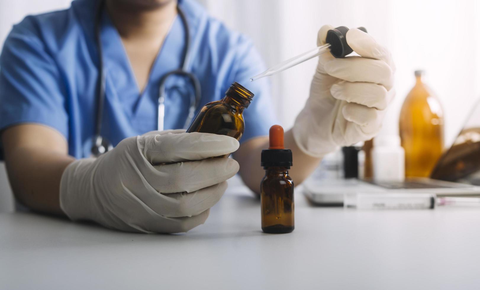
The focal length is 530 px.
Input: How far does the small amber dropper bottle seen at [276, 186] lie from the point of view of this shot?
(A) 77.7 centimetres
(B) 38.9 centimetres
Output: (B) 38.9 centimetres
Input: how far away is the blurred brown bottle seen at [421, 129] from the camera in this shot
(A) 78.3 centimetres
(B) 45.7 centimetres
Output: (A) 78.3 centimetres
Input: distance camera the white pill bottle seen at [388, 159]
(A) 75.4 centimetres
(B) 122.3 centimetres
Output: (A) 75.4 centimetres
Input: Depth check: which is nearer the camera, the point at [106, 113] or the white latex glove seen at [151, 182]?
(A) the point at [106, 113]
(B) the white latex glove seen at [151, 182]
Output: (B) the white latex glove seen at [151, 182]
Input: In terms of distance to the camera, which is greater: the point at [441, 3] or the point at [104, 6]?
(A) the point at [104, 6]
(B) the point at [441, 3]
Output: (B) the point at [441, 3]
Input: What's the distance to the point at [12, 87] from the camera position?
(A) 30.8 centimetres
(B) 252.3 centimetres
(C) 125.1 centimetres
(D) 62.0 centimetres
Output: (D) 62.0 centimetres
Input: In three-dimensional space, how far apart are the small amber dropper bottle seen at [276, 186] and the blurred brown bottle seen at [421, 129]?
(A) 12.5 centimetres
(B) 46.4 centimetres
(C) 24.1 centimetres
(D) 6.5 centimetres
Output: (B) 46.4 centimetres
